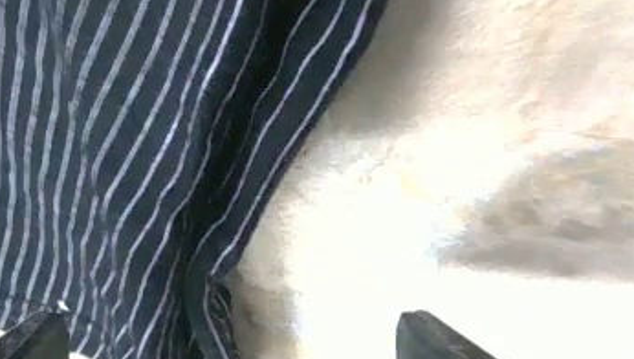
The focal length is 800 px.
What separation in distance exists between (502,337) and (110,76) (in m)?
0.10

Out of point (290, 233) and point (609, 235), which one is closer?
point (609, 235)

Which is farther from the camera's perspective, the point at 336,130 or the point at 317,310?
the point at 317,310

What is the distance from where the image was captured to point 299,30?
13.3 cm

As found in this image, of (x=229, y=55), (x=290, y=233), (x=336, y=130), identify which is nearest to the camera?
(x=229, y=55)

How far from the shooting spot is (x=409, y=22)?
0.14 m

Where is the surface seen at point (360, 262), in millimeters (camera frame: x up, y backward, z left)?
(-18, -171, -9)

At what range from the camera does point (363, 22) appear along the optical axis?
0.419 feet

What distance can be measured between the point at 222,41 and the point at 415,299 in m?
0.07

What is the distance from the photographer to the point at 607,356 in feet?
0.53

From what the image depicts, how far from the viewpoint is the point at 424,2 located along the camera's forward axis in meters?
0.13

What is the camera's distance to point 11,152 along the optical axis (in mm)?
180

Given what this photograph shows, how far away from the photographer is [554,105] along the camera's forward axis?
135mm

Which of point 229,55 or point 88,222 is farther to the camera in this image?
point 88,222

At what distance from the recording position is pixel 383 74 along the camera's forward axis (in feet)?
0.47

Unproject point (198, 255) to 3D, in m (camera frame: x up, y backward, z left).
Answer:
(-0.016, -0.167, 0.025)

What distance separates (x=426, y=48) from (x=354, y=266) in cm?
5.5

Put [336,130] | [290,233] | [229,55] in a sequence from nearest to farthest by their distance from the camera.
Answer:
[229,55]
[336,130]
[290,233]

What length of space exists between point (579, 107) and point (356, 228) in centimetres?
5.1

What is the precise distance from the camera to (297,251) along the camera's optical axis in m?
0.18

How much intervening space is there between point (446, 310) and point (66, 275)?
0.10 meters

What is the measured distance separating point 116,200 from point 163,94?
0.094ft

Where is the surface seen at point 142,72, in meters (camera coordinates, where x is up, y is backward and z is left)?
(0.019, -0.140, 0.031)
